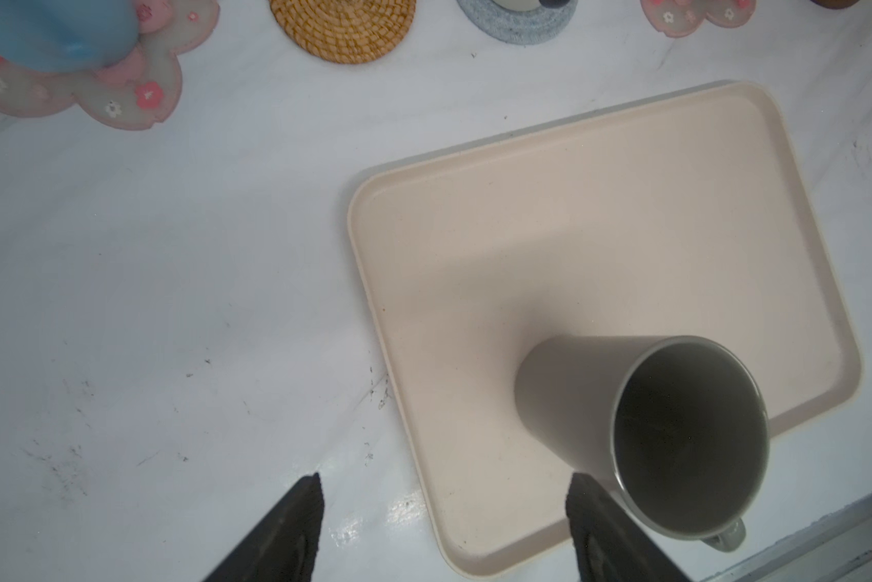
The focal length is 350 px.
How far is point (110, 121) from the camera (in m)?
0.227
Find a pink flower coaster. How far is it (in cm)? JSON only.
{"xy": [128, 95], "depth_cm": 22.9}
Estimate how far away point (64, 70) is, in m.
0.205
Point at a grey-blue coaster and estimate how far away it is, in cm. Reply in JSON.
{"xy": [535, 26], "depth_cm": 27.8}
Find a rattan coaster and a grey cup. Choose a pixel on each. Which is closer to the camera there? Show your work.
Rattan coaster: at (344, 31), depth: about 25.3 cm
Grey cup: at (662, 413), depth: about 20.7 cm
Comparison: 20.7 < 25.3
Closer to the camera: grey cup
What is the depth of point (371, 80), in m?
0.258
